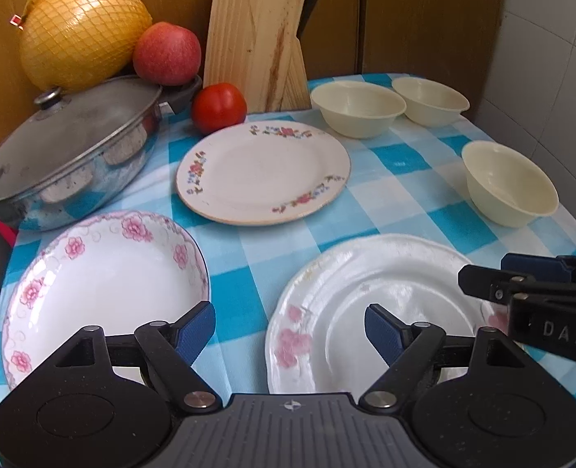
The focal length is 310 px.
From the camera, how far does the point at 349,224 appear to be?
0.261m

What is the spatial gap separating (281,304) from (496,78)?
74.4 centimetres

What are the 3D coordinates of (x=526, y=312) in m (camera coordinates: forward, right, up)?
(0.099, 0.103, -0.034)

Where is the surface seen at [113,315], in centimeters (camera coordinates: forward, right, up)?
(19.9, -13.2, -6.1)

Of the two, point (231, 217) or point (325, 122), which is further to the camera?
point (325, 122)

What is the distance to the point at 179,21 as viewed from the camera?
34.0 cm

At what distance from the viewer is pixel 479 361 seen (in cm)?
6.7

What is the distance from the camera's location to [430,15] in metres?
0.420

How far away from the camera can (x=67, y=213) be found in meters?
0.243

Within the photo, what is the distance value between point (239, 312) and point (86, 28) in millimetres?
318

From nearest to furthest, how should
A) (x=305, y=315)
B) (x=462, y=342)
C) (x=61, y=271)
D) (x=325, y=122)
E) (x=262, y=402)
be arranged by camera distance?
(x=262, y=402)
(x=462, y=342)
(x=305, y=315)
(x=61, y=271)
(x=325, y=122)

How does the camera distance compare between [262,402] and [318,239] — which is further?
[318,239]

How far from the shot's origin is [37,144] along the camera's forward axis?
0.221 m

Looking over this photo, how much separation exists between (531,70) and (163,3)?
711 mm

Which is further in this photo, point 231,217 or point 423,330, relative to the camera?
point 231,217

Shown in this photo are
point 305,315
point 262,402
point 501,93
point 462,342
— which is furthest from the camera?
point 501,93

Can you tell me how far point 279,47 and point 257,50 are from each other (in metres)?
0.028

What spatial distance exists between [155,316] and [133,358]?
0.119 metres

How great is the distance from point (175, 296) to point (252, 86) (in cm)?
30.0

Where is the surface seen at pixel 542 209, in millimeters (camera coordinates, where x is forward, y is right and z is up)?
(228, 255, 26)

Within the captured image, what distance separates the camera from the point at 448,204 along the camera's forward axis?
275 millimetres

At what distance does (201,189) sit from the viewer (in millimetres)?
283

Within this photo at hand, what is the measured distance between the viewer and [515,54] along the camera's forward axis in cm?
45.5
